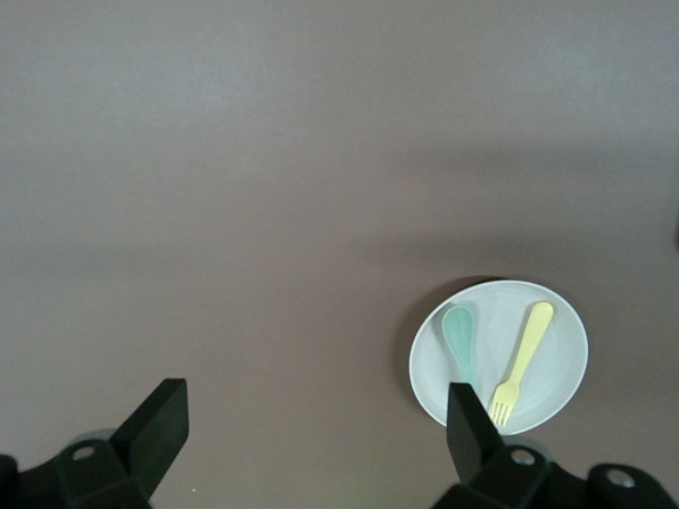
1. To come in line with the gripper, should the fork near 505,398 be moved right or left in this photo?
left
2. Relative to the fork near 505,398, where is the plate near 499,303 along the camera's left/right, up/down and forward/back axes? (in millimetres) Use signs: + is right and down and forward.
-16, -115, -25
